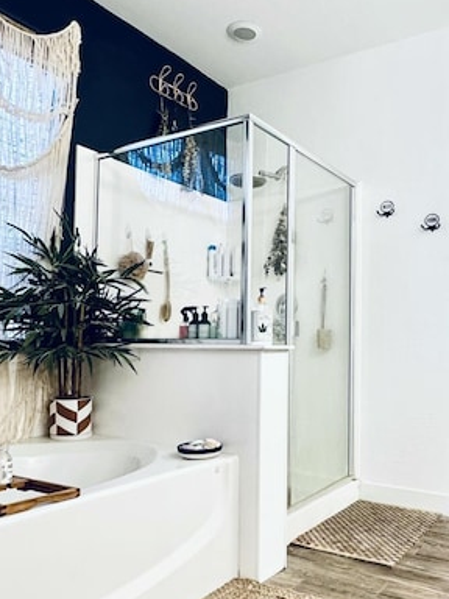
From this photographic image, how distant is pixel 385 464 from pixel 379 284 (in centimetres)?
110

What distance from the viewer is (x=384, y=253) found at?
3281 mm

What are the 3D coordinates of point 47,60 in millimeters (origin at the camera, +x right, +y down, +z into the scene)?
(-805, -1118, 2807)

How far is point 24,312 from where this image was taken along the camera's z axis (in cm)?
263

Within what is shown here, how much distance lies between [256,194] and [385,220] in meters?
1.02

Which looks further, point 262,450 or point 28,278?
point 28,278

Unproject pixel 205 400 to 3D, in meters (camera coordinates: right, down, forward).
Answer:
(-0.07, 0.46, 2.44)

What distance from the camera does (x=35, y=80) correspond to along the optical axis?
2755 millimetres

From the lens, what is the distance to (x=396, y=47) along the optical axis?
3318 mm

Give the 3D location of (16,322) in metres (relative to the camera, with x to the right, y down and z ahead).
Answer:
(-0.91, 0.12, 2.63)

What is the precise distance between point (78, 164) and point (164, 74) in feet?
3.17

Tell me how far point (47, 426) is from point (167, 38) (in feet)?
7.73

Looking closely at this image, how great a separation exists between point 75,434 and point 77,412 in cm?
10

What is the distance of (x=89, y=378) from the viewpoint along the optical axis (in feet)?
9.73

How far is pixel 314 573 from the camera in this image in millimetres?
2252

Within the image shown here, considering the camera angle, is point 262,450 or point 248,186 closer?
point 262,450

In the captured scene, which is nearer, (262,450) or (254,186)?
(262,450)

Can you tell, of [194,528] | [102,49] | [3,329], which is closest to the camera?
[194,528]

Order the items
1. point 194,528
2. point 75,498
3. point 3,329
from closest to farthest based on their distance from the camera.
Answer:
point 75,498, point 194,528, point 3,329

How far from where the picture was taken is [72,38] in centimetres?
290

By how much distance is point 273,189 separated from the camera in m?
2.81

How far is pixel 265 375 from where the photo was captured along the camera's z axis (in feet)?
7.48

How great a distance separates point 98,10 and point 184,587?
9.59 ft
